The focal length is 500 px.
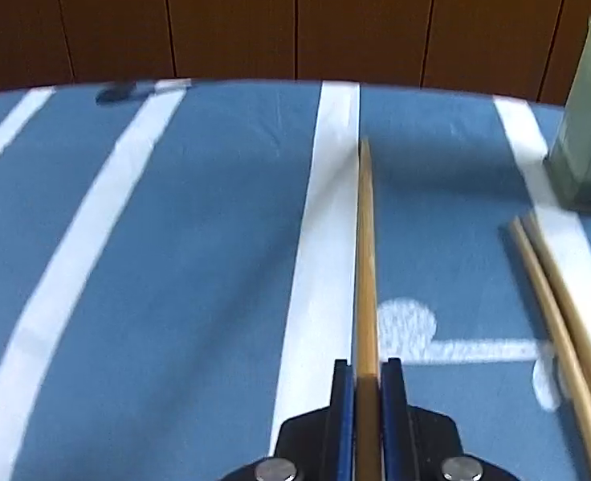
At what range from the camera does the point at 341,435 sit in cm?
9.0

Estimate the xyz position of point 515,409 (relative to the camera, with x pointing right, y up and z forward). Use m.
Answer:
(0.088, -0.069, 0.179)

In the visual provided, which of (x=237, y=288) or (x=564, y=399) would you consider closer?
(x=564, y=399)

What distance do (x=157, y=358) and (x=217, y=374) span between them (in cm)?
2.8

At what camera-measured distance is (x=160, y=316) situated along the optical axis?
21.9 centimetres

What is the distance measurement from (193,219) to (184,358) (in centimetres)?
8.7

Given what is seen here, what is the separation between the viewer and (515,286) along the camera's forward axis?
225 mm

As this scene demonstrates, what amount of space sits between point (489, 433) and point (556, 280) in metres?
0.09

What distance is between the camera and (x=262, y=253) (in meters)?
0.24

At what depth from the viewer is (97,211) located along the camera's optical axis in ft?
0.89

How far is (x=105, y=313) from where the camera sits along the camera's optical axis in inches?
8.70

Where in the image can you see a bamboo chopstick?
[365,253]

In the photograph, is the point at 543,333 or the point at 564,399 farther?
the point at 543,333

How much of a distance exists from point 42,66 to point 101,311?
162.0cm

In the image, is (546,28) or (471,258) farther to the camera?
(546,28)

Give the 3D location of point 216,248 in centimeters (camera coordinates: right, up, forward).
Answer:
(-4.0, -0.4, 24.8)

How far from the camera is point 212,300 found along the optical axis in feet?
0.74

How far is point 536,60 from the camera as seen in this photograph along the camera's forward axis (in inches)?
51.25
